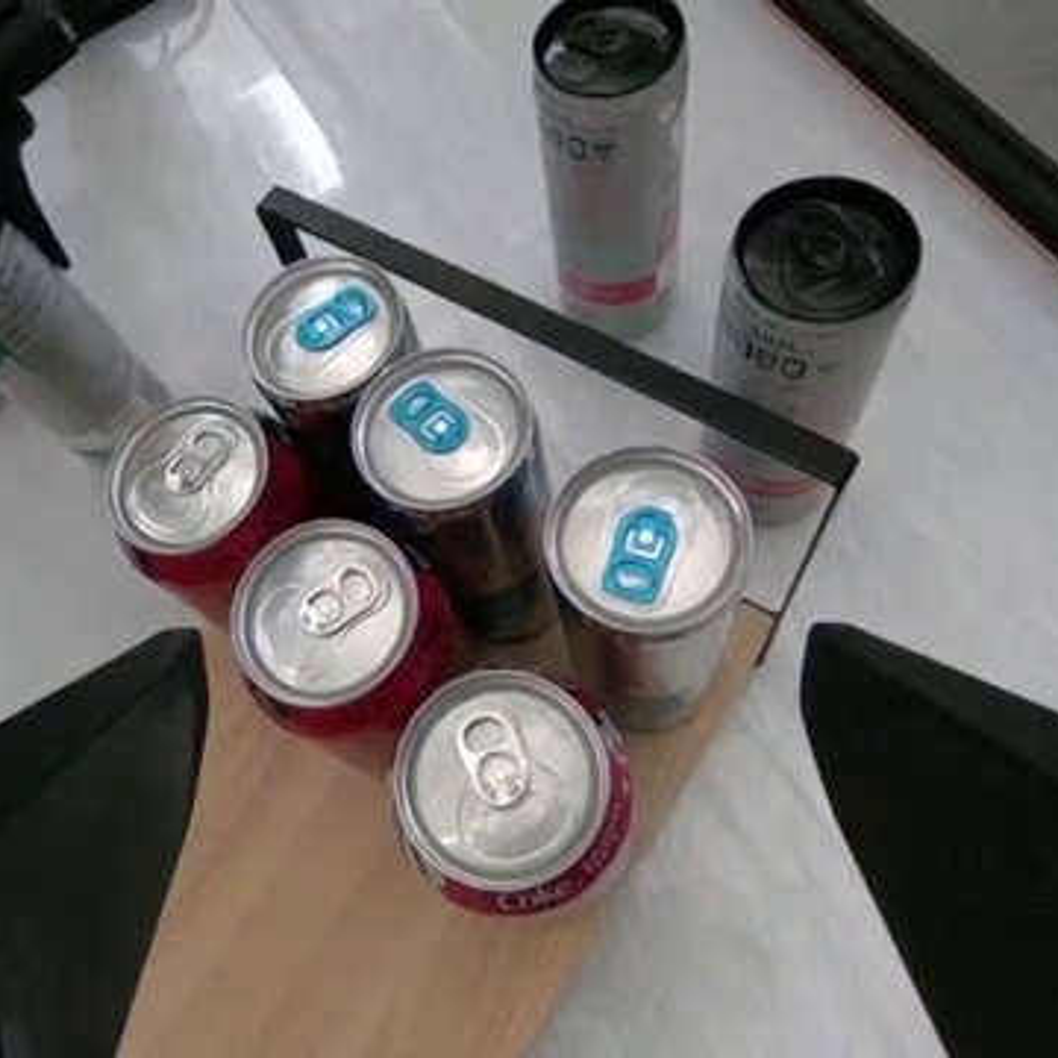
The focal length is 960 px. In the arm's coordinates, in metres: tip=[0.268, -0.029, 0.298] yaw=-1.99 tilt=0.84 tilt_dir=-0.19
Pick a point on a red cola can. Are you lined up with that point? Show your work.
Red cola can: pixel (213, 483)
Where the gripper would land if lowered vertically: (602, 852)
Offset right in the picture ≈ -0.108 m
Offset up in the picture ≈ 0.109 m
Picture right, in the arm's axes = (cos(yaw), sin(yaw)) = (cos(-1.99), sin(-1.99)) = (-0.407, -0.913)
Picture up, in the arm's axes = (-sin(yaw), cos(yaw)) = (0.913, -0.407)
Move = offset right * picture right + offset up * picture up = -0.108 * (-0.407, -0.913) + 0.109 * (0.913, -0.407) = (0.143, 0.054) m
Target = tip + move = (0.268, -0.029) + (0.143, 0.054) = (0.411, 0.025) m
Length of the move = sqrt(0.143^2 + 0.054^2) = 0.153 m
Lined up (within 0.02 m)? 0.153 >= 0.02, so no
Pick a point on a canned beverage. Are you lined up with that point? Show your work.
Canned beverage: pixel (648, 515)
Where the gripper would land if lowered vertically: (602, 852)
Offset right in the picture ≈ 0.019 m
Offset up in the picture ≈ 0.080 m
Picture right, in the arm's axes = (cos(yaw), sin(yaw)) = (cos(-1.99), sin(-1.99)) = (-0.407, -0.913)
Picture up, in the arm's axes = (-sin(yaw), cos(yaw)) = (0.913, -0.407)
Move = offset right * picture right + offset up * picture up = 0.019 * (-0.407, -0.913) + 0.080 * (0.913, -0.407) = (0.065, -0.050) m
Target = tip + move = (0.268, -0.029) + (0.065, -0.050) = (0.333, -0.079) m
Length of the move = sqrt(0.065^2 + (-0.050)^2) = 0.082 m
Lined up (within 0.02 m)? 0.082 >= 0.02, so no
